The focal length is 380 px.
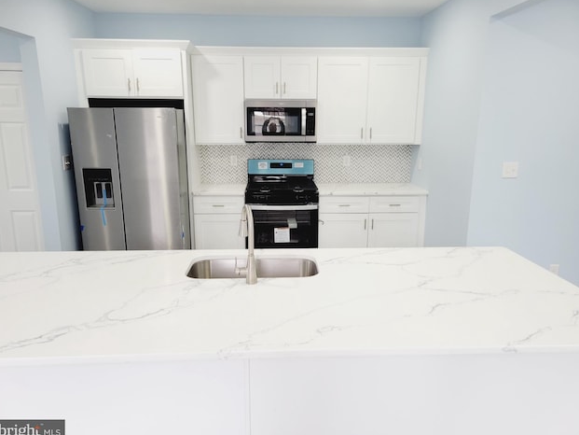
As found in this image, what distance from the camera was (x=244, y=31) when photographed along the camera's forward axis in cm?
384

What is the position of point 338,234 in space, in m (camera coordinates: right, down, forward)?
(0.48, 0.17, 3.76)

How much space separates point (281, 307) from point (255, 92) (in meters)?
2.82

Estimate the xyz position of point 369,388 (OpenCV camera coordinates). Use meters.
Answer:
(0.25, 0.53, 1.20)

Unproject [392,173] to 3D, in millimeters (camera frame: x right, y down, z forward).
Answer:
(1126, -486, 4213)

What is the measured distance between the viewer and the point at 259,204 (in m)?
3.59

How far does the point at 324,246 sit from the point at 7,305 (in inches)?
109

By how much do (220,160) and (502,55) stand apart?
8.84 feet

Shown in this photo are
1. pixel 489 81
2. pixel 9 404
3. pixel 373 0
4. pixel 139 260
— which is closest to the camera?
pixel 9 404

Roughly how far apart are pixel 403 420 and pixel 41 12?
3578mm

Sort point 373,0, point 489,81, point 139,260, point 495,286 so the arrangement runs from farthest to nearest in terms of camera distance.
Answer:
point 373,0 → point 489,81 → point 139,260 → point 495,286

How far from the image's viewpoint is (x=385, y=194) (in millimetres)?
3687

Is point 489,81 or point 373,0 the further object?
point 373,0

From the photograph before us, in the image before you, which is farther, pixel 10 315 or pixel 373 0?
pixel 373 0

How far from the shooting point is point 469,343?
43.5 inches

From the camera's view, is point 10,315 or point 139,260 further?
point 139,260

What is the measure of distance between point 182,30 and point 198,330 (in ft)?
11.5

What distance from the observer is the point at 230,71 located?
11.9 feet

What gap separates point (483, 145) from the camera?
2789mm

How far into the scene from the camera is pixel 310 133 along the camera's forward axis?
372 centimetres

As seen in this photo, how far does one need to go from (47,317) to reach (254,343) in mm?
699

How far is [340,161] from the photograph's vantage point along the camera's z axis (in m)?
4.18

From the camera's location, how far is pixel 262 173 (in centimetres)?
405
